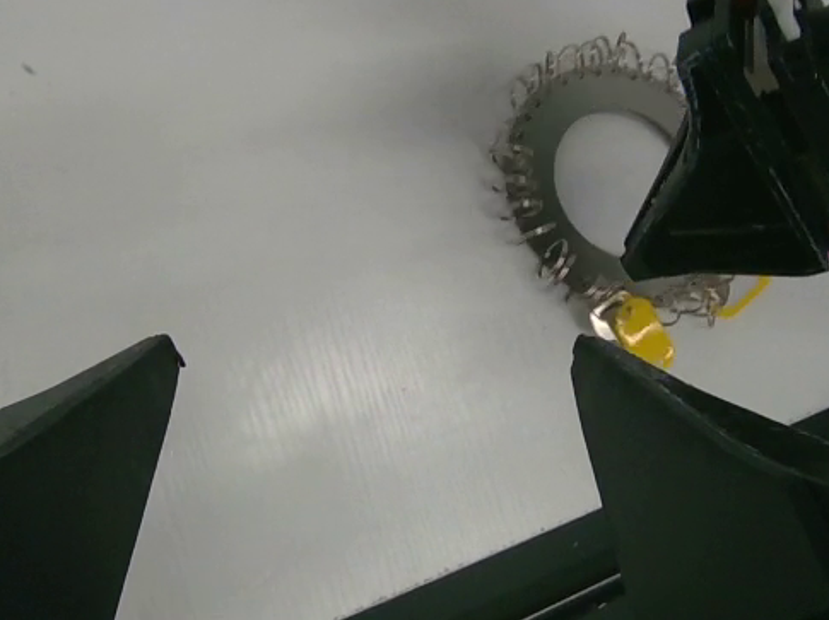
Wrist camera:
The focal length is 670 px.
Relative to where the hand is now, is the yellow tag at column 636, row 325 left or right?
Right.

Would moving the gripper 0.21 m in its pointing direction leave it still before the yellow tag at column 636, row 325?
Nope.

